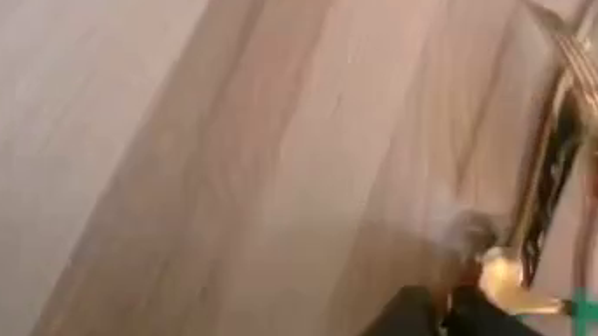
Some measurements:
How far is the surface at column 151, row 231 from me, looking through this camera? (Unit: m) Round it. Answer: The depth is 0.08 m.
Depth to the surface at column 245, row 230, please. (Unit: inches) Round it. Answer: It's roughly 3 in from the lens.
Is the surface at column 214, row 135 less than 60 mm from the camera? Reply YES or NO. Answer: NO
